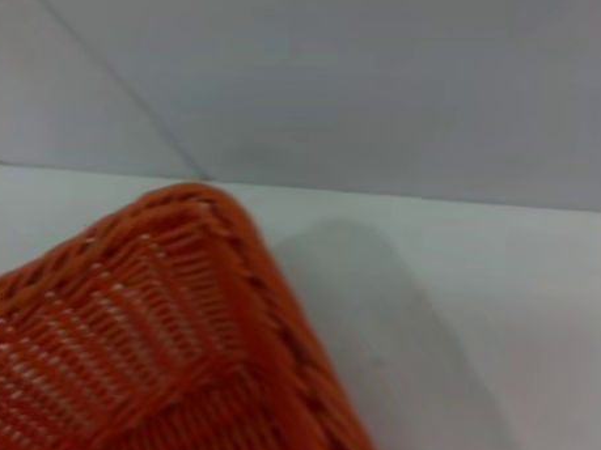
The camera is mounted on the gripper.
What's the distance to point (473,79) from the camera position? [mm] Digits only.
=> 309
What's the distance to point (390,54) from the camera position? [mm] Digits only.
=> 310
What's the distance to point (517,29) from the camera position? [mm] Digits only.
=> 280
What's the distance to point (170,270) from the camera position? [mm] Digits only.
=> 342
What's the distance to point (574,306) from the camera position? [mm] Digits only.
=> 335
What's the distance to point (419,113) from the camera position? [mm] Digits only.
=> 336
